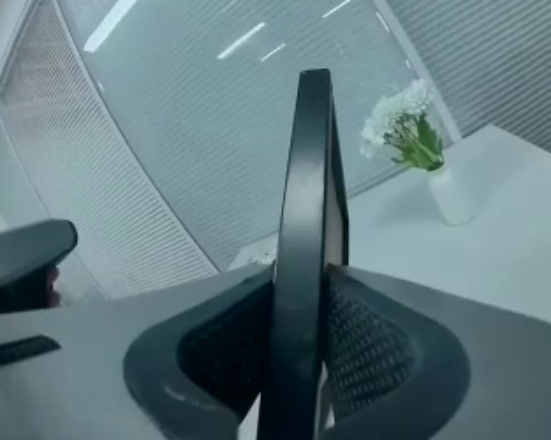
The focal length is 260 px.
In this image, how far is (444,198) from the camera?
1.395ft

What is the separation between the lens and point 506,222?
36.8cm

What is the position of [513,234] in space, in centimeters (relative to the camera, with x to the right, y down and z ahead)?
(37.0, 5.0, 34.2)

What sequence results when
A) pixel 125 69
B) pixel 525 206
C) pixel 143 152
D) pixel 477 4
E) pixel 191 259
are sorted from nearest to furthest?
1. pixel 525 206
2. pixel 477 4
3. pixel 125 69
4. pixel 143 152
5. pixel 191 259

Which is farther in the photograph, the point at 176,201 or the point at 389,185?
the point at 176,201

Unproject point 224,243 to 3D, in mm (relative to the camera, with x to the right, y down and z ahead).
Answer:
(-211, 102, 1144)

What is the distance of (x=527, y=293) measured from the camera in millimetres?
271

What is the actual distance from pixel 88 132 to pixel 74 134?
4.89 inches

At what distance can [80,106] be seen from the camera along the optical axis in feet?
3.354

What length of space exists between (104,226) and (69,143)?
46.4cm

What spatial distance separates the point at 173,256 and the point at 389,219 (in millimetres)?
1007

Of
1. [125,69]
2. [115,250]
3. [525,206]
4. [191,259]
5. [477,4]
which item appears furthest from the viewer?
[115,250]

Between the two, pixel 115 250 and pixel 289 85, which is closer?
pixel 289 85

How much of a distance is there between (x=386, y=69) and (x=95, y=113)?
1.194m

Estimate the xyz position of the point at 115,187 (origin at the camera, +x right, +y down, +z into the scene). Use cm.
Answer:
(-75.6, -11.6, 118.0)

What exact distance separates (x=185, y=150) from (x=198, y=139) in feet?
0.244

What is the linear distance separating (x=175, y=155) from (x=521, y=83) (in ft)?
4.040

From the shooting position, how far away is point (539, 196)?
34.1cm

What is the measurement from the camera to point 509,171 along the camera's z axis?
0.434 meters

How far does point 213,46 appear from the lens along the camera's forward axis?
2.405 ft

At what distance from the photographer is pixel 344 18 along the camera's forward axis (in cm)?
58.3

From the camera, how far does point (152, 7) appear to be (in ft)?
2.338
